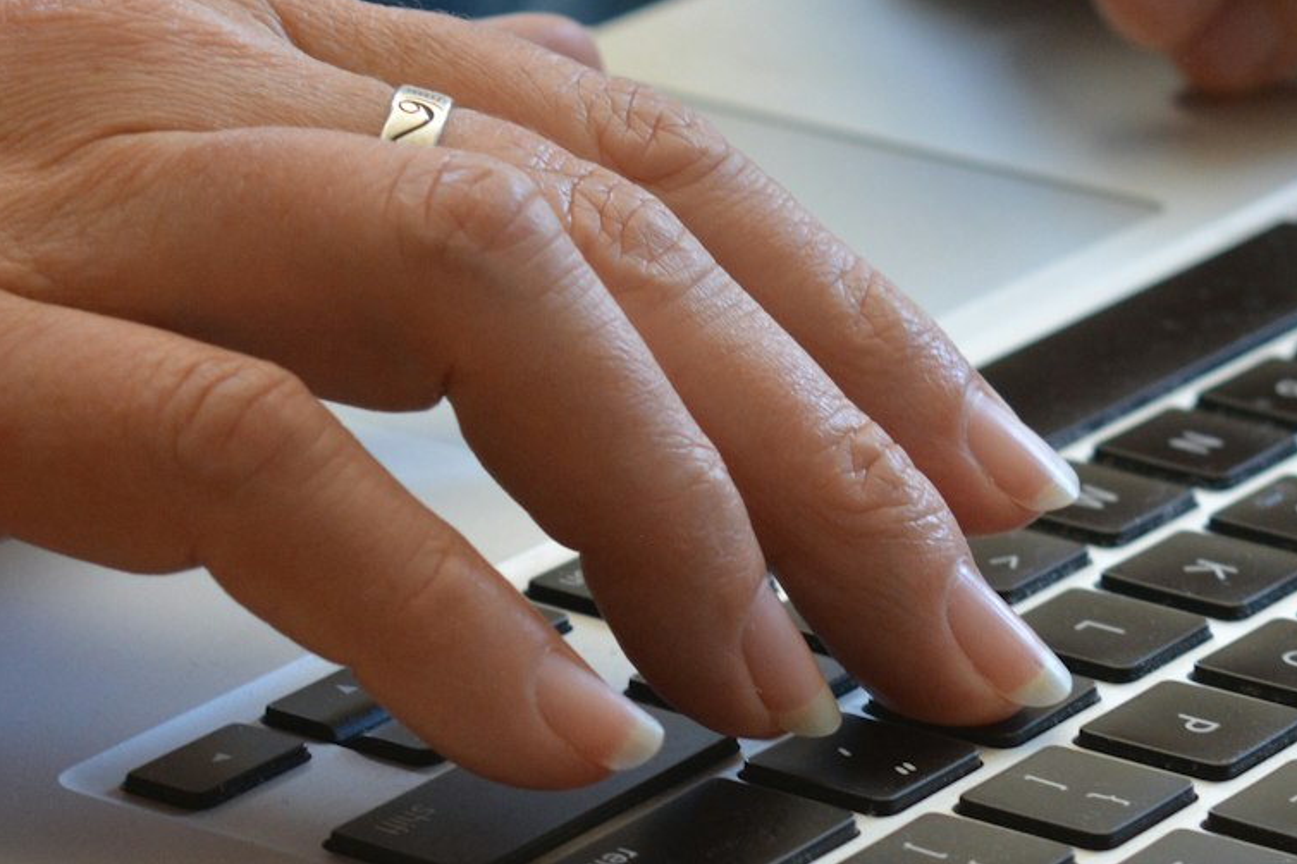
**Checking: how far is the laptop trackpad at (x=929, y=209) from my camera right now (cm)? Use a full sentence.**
The camera is separated from the laptop trackpad at (x=929, y=209) by 66.8cm.

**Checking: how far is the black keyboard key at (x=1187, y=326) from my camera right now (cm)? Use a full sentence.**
The camera is separated from the black keyboard key at (x=1187, y=326) by 61.7cm.

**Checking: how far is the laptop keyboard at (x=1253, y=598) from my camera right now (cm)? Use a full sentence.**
The camera is separated from the laptop keyboard at (x=1253, y=598) by 54.2cm.

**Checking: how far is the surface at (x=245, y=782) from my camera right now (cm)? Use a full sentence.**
The camera is separated from the surface at (x=245, y=782) by 50.9cm.

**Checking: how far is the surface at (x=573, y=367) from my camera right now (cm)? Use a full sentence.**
The camera is separated from the surface at (x=573, y=367) by 50.3cm.

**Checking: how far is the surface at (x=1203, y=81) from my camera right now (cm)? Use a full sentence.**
The camera is separated from the surface at (x=1203, y=81) by 70.7cm.

